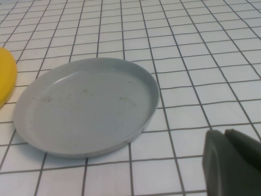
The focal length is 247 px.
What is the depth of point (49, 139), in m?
0.297
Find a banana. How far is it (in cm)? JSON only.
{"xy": [6, 79], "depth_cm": 35.5}
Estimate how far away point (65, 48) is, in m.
0.469
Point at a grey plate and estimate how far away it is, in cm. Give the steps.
Position in the image: (87, 104)
Edge pixels: (13, 121), (159, 95)
Apparent size = sqrt((159 - 13)^2 + (121 - 95)^2) = 148 px
Physical size ≈ 18.4 cm
Depth = focal length * physical size / apparent size = 247 * 18.4 / 148 = 30.7 cm
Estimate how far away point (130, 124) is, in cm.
30.3
